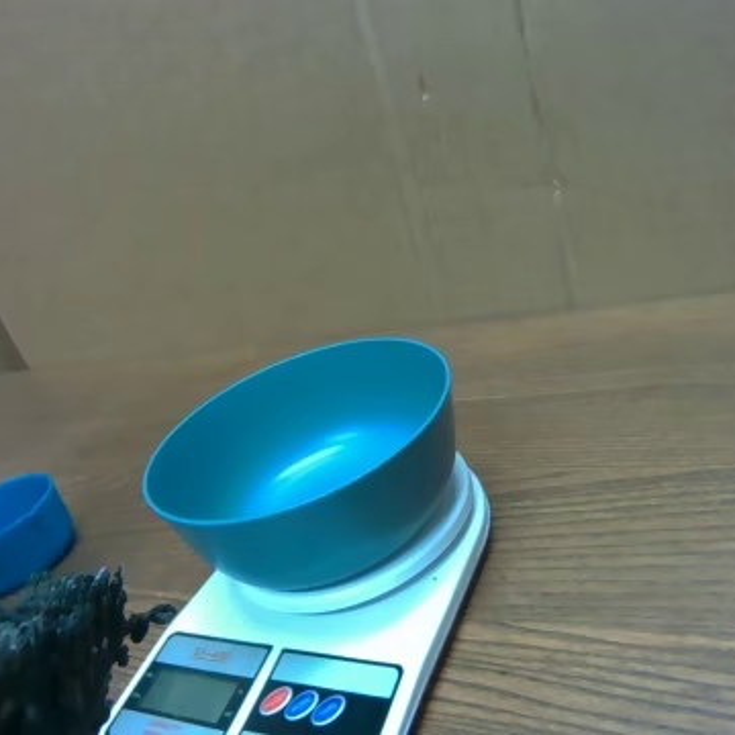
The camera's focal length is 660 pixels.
For the bowl at column 299, row 472, the width is 13.5cm.
